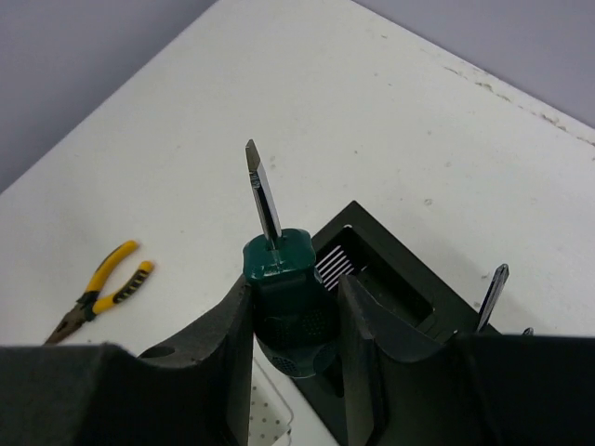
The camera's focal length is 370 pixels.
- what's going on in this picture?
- a dark gripper is holding a green-handled screwdriver over a white table with yellow and black pliers, a black box and a white container with holes on it.
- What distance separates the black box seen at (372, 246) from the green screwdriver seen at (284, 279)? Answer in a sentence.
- They're about 12.1cm apart.
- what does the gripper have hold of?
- a green-handled screwdriver
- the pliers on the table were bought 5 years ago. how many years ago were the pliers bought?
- 5 years ago
